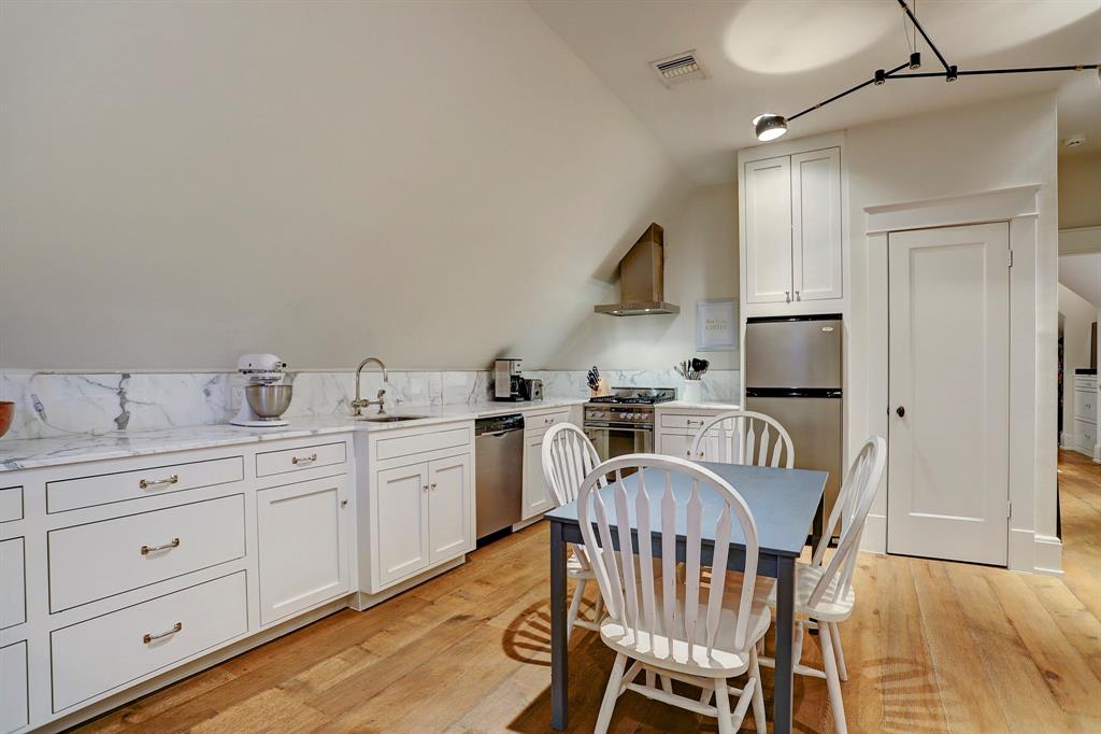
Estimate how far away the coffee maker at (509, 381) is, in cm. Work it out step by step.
Opposite edges: (507, 357), (507, 400)
True size ≈ 35.2 cm
Size in pixels = 400 − 357 = 43 px
Focal length ≈ 540 px
Depth = focal length × true size ÷ size in pixels = 540 × 35.2 ÷ 43 = 442.0 cm
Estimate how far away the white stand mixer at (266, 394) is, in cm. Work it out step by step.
Opposite edges: (262, 353), (262, 427)
True size ≈ 35.5 cm
Size in pixels = 427 − 353 = 74 px
Depth = focal length × true size ÷ size in pixels = 540 × 35.5 ÷ 74 = 259.1 cm
